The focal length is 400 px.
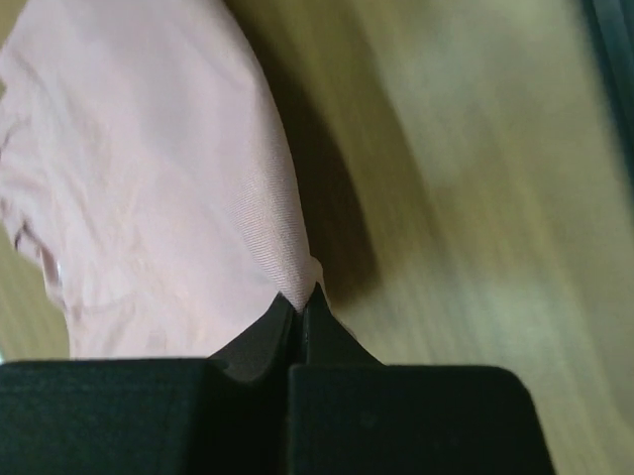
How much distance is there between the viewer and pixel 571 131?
143mm

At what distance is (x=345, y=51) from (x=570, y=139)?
0.10m

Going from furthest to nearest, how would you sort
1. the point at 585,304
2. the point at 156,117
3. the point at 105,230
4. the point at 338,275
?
the point at 105,230 → the point at 156,117 → the point at 338,275 → the point at 585,304

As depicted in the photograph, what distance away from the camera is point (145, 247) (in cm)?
27.9

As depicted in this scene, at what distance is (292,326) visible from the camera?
101 millimetres

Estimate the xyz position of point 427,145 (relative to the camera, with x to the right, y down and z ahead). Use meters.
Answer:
(0.048, -0.040, 0.172)

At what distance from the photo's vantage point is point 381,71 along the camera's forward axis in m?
0.17

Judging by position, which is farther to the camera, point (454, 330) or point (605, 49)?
point (454, 330)

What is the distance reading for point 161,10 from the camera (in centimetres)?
22.2

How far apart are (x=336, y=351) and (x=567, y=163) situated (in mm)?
122

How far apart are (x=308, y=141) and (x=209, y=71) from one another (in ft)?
0.23

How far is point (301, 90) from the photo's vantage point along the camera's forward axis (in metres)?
0.20

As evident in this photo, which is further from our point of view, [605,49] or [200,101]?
[200,101]

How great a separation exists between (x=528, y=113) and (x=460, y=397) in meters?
0.15

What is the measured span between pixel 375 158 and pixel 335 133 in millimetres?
24

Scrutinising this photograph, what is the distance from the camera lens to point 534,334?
0.553 feet

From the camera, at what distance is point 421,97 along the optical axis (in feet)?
0.55

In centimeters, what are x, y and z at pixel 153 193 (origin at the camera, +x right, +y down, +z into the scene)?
(-10.9, -3.0, 26.5)

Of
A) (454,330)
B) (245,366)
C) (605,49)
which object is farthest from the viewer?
(454,330)

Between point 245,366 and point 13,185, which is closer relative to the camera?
point 245,366

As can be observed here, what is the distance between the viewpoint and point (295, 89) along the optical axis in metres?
0.20

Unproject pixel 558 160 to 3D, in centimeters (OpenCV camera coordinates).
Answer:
(9.1, -2.9, 14.8)

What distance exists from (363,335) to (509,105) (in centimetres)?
13.2
